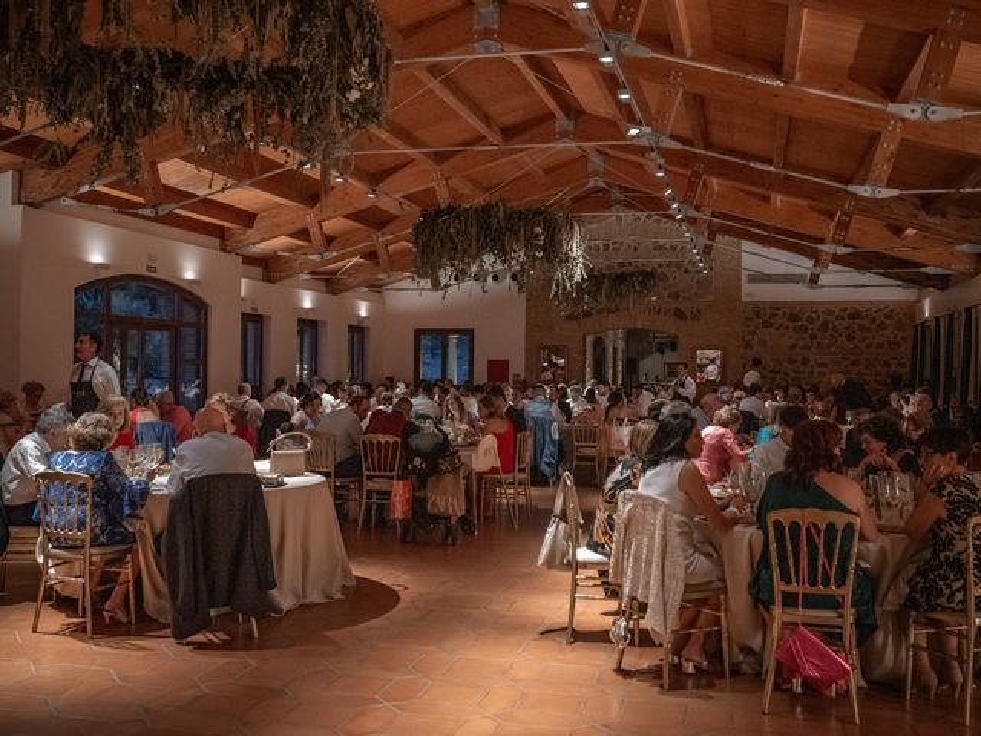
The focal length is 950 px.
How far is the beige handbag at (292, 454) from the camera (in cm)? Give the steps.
Edges: (290, 431), (290, 477)
Actual size ≈ 27.6 cm
Size in pixels = 477 - 431 = 46 px
Distance from the camera = focal length * actual size / size in pixels = 950 * 27.6 / 46 = 570.0 cm
